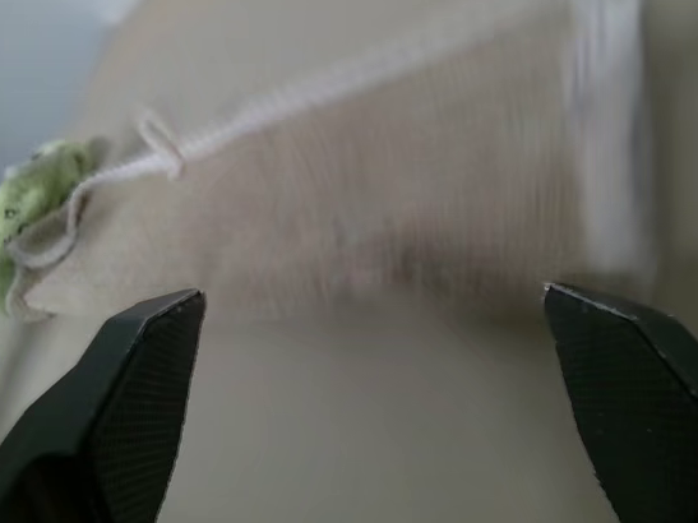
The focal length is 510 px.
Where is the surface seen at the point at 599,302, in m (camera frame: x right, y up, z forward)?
(0.040, -0.007, 0.082)

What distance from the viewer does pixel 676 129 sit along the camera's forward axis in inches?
4.11

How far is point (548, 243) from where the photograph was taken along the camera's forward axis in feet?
0.344

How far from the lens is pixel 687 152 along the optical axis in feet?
0.334

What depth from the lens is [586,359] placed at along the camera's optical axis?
8.5cm

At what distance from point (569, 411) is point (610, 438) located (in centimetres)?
1.3

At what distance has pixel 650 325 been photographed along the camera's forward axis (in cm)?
7.3

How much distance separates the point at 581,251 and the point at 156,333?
0.265ft

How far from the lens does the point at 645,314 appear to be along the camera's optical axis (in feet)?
0.247

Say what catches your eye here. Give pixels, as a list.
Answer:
- towel [433, 186]

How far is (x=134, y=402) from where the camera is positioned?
0.211 feet

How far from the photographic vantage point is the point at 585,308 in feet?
0.280

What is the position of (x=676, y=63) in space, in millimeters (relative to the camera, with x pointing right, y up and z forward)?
(70, 43, 111)

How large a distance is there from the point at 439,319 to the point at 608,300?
39mm
